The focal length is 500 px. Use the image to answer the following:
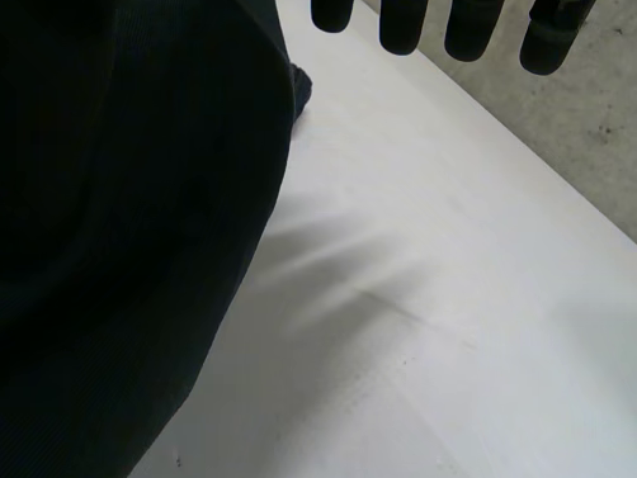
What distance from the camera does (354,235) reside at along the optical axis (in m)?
0.29

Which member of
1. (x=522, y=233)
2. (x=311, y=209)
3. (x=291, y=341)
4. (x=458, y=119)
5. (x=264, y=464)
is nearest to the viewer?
(x=264, y=464)

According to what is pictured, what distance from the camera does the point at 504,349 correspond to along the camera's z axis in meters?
0.29

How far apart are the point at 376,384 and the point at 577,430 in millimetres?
134

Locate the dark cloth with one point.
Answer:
(66, 247)

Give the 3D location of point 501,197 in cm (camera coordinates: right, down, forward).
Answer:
(16.9, -3.9, 46.3)

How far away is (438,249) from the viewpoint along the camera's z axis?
32.8 cm

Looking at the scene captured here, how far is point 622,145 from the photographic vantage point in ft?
2.02

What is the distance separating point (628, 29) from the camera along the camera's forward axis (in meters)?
0.59

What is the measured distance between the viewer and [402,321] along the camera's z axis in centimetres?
25.7

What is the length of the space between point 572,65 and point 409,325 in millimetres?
533

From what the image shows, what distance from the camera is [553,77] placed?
0.65m

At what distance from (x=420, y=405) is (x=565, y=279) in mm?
245

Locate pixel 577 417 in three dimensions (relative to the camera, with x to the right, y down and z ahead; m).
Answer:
(0.144, 0.100, 0.280)

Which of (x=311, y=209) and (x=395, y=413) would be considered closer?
(x=395, y=413)

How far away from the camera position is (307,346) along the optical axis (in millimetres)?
212

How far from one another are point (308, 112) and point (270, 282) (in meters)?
0.18

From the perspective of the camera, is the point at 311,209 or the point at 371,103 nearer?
the point at 311,209
